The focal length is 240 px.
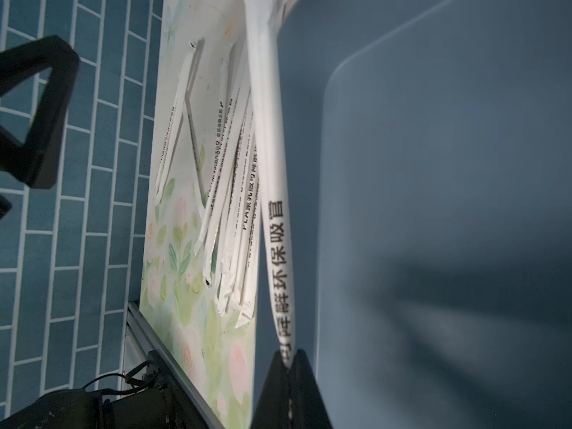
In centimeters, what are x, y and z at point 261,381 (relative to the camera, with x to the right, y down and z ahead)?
(-1.3, 8.4, 12.7)

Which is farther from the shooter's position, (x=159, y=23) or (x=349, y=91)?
(x=159, y=23)

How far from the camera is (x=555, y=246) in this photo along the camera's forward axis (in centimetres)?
8.1

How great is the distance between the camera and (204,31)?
32.8 centimetres

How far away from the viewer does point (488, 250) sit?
0.093 metres

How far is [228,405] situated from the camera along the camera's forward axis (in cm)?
21.6

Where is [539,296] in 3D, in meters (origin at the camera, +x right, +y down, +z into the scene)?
(0.087, 0.026, 0.082)

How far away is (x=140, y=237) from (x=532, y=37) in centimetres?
62.4

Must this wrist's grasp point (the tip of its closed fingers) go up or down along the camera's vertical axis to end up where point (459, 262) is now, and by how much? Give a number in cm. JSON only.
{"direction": "up", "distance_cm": 3.5}

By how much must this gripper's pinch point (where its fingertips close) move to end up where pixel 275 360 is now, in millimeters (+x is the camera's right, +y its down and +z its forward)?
(-4, -4, -7)

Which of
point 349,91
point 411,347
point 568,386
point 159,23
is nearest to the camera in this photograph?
point 568,386

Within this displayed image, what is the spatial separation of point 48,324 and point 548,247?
0.663 metres

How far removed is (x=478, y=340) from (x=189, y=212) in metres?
0.305

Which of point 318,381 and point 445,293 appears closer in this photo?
point 445,293

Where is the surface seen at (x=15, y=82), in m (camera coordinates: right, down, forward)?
(-0.144, -0.066, 0.129)

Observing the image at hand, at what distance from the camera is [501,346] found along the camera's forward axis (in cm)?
8.8

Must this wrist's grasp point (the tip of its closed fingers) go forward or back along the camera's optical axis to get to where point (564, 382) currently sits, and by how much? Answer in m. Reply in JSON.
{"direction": "back", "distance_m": 0.017}

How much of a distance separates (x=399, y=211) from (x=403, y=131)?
36 mm

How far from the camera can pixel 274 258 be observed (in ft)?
0.280

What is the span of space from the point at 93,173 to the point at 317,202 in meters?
0.531

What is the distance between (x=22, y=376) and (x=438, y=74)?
0.697 meters

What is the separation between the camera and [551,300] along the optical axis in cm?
8.0

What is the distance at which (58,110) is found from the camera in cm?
14.0

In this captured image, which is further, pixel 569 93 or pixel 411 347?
pixel 411 347

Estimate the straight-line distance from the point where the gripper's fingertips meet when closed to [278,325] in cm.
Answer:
1.9

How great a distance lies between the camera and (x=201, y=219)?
11.40 inches

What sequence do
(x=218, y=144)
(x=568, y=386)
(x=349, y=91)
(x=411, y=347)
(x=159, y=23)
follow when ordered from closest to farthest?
(x=568, y=386) < (x=411, y=347) < (x=349, y=91) < (x=218, y=144) < (x=159, y=23)
